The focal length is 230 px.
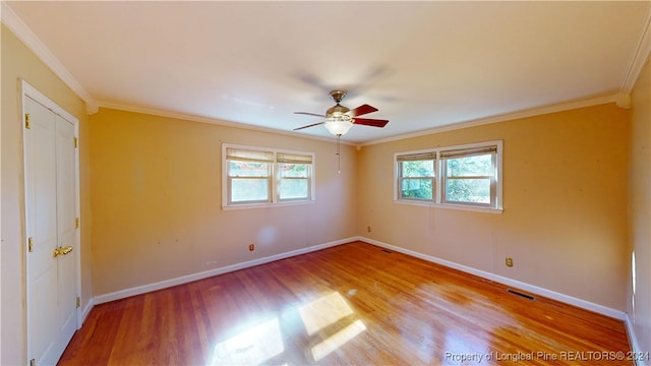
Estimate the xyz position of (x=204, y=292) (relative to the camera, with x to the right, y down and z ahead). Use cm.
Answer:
(-163, 148, 311)

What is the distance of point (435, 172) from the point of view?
13.8ft

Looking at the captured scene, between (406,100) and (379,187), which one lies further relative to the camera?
(379,187)

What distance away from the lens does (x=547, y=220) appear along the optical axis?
3.01 metres

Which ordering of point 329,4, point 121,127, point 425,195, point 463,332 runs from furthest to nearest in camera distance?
point 425,195 → point 121,127 → point 463,332 → point 329,4

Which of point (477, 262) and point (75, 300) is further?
point (477, 262)

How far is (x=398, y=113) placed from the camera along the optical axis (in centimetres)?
325

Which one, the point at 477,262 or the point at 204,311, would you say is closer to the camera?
the point at 204,311

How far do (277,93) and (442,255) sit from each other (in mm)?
3829

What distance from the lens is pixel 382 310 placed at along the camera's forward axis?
2.70m

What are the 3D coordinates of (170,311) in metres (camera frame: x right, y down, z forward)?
(-1.80, 1.49, 2.66)

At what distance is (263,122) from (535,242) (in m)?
4.27

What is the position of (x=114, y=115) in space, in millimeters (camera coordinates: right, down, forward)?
(-2639, -846, 2871)

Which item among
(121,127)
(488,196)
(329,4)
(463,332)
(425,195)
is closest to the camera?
(329,4)

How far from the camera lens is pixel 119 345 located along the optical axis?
2.13 m

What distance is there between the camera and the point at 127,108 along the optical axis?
2.93 m

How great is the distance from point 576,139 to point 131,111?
5.56m

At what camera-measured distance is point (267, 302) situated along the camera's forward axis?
2865 millimetres

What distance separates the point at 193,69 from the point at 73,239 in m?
2.09

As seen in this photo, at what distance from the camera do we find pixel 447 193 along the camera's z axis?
4125 mm

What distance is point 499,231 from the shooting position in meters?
3.43

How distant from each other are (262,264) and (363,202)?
2750 millimetres

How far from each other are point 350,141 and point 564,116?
3491 millimetres
